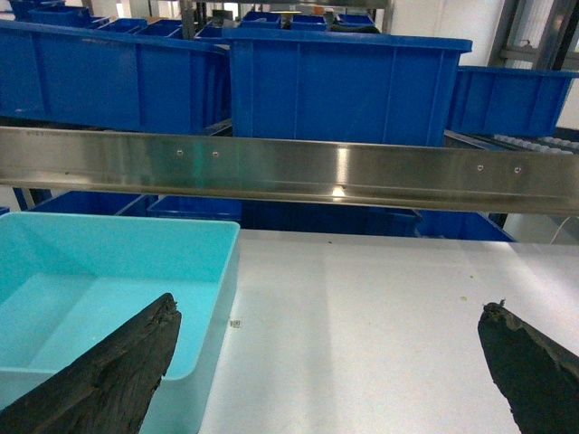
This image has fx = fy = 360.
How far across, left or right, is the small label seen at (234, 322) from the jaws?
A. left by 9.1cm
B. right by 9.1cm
A.

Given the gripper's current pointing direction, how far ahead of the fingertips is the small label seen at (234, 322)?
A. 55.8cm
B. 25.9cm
B.

